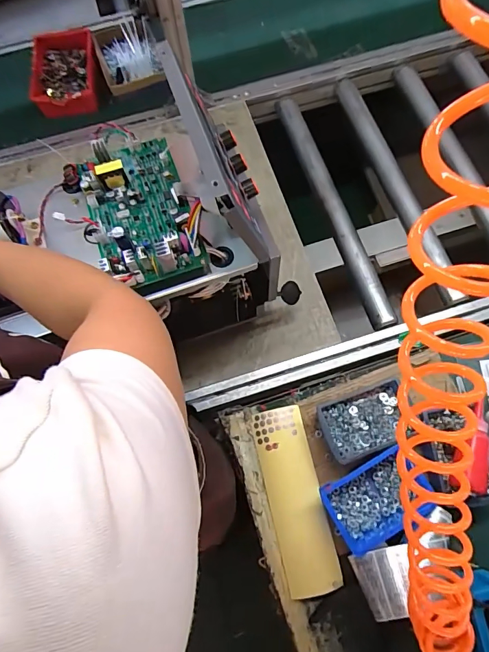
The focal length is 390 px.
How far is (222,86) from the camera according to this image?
3.044ft

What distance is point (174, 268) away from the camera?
47.8 cm

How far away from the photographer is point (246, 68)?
94.1cm

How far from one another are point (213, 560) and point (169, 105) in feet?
4.415

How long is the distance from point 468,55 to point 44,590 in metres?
1.278

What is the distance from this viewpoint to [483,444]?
566mm

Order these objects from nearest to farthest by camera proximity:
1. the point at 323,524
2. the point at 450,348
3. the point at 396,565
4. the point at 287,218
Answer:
the point at 450,348 < the point at 396,565 < the point at 323,524 < the point at 287,218

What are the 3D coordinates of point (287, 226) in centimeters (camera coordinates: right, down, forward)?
(9.0, -20.8, 82.0)

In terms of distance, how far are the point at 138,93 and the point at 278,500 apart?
0.903 meters

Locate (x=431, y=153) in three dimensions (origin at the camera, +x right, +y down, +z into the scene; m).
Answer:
(0.097, -0.089, 0.203)

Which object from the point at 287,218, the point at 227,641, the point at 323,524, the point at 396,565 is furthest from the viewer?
the point at 227,641

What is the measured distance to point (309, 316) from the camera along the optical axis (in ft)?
2.404

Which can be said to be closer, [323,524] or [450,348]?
[450,348]

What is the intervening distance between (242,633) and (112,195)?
51.75 inches

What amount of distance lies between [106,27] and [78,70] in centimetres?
18.1

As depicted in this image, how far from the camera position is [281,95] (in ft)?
3.058

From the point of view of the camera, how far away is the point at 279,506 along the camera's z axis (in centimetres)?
61.6

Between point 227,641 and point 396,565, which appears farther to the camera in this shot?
point 227,641

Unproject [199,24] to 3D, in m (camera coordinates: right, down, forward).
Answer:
(-0.116, -0.778, 1.008)

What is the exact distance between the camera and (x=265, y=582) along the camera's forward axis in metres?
1.249

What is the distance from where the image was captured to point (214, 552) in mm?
1305

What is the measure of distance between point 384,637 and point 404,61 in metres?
1.162
